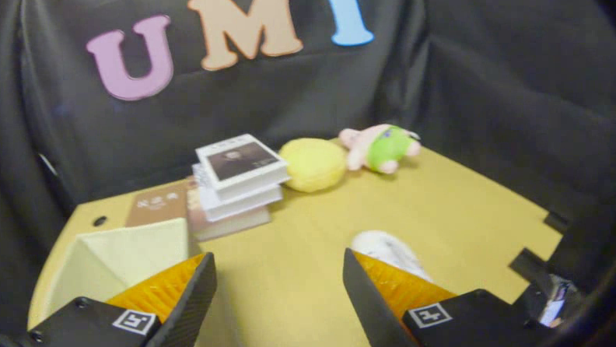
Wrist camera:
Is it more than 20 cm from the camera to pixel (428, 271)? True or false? True
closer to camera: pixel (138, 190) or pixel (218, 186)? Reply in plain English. Going with pixel (218, 186).
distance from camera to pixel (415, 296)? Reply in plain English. Pixel (415, 296) sits about 8.9 cm away.
